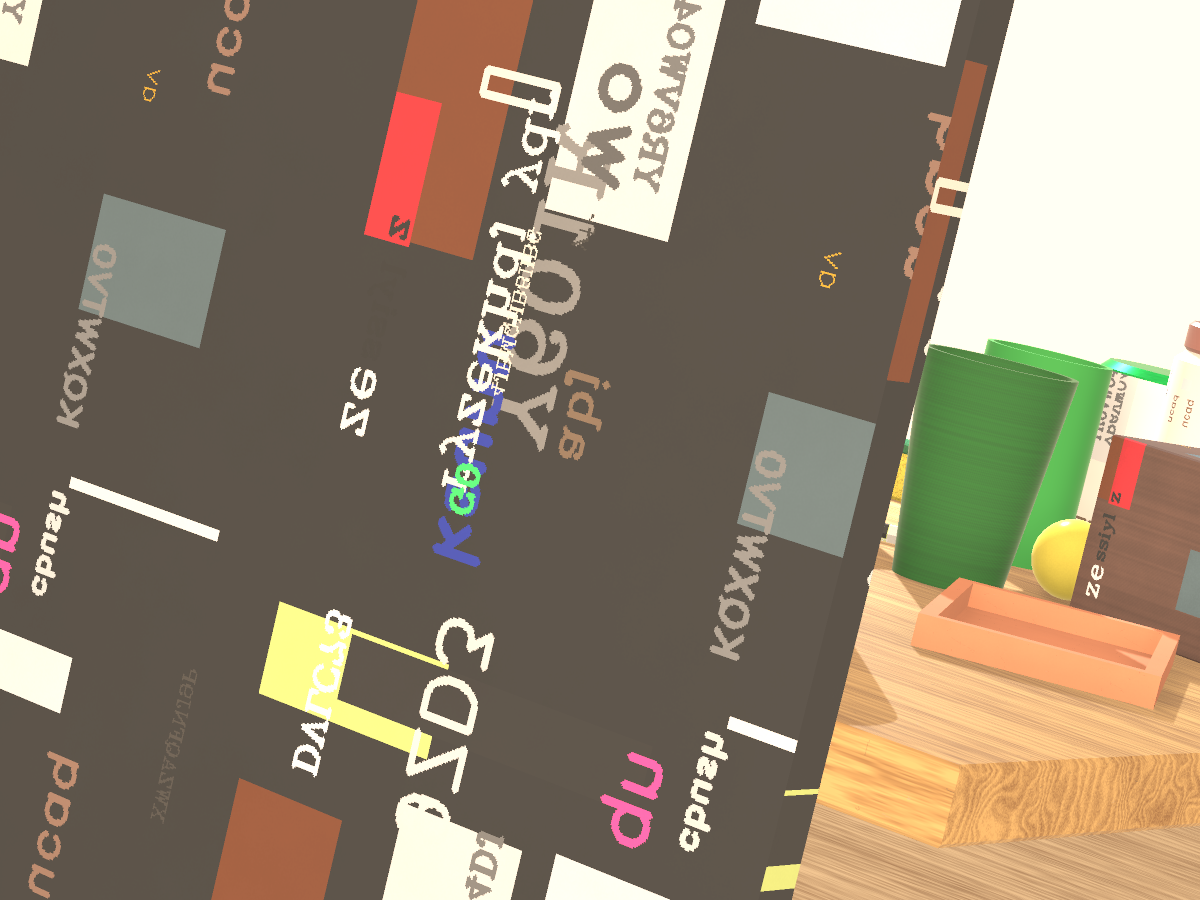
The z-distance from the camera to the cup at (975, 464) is 1.69 m.
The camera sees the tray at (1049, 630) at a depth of 1.62 m.
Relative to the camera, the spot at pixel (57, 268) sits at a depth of 1.32 m.
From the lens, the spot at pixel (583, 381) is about 1.18 m away.
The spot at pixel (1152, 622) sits 1.68 m from the camera.
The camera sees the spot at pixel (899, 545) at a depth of 1.72 m.
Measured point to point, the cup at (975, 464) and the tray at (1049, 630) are 0.10 m apart.
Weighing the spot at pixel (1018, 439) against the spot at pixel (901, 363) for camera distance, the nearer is the spot at pixel (901, 363).
